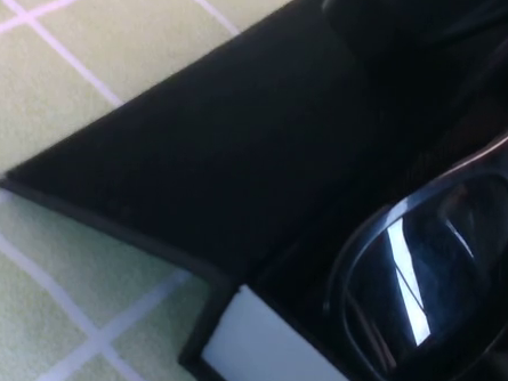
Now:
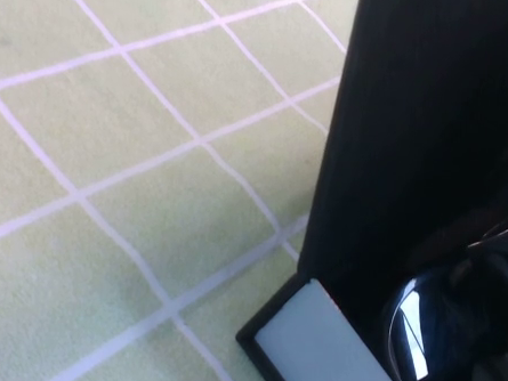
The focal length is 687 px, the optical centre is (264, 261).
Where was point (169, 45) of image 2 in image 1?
[91, 1]
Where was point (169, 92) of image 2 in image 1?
[92, 61]
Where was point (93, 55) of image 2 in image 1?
out of view
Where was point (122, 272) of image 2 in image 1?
[31, 303]
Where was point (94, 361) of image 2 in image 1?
out of view
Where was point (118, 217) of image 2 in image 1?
[24, 232]
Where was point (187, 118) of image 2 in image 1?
[117, 90]
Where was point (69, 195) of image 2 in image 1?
out of view
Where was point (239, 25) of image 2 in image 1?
out of view
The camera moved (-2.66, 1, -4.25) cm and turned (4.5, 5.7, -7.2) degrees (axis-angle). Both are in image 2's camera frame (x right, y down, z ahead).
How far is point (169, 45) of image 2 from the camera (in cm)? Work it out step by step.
Same point in image 1: (91, 1)
Lens distortion: small
Corrected for the turn = (91, 1) rotated by (-4.5, -5.7, 7.2) degrees = (53, 31)
Shift in x = 53 − 169 = -116 px
Pixels from centre = 53 − 264 = -211 px
Depth = (focal length × move right − pixels from centre × move ahead) ÷ shift = (687 × (-2.66) − (-211) × (-4.25)) ÷ (-116) = (-1827.42 − 896.75) ÷ (-116) = -2724.17 ÷ (-116) = 23.5 cm
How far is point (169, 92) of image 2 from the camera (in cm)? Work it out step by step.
Same point in image 1: (92, 61)
Lens distortion: small
Corrected for the turn = (92, 61) rotated by (-4.5, -5.7, 7.2) degrees = (46, 89)
Shift in x = 46 − 169 = -123 px
Pixels from centre = 46 − 264 = -218 px
Depth = (focal length × move right − pixels from centre × move ahead) ÷ shift = (687 × (-2.66) − (-218) × (-4.25)) ÷ (-123) = (-1827.42 − 926.5) ÷ (-123) = -2753.92 ÷ (-123) = 22.4 cm
